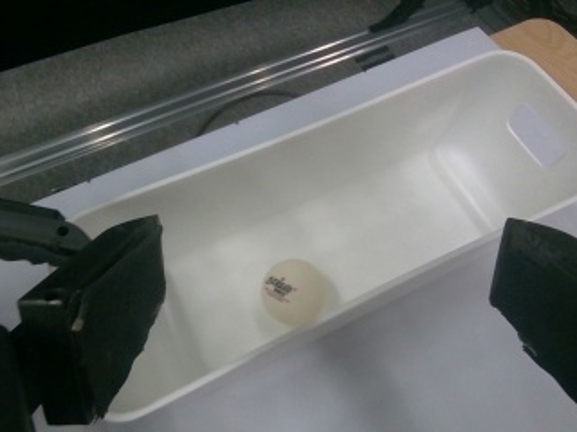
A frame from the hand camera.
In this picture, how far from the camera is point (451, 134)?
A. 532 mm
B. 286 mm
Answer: B
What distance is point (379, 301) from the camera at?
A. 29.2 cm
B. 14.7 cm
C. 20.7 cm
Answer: C
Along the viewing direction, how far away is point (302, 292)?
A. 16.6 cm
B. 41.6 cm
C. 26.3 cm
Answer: C
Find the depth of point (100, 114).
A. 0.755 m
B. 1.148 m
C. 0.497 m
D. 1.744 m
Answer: B
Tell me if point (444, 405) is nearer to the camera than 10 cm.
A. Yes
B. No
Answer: B
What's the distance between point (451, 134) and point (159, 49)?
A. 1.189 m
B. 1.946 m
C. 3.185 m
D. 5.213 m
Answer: A
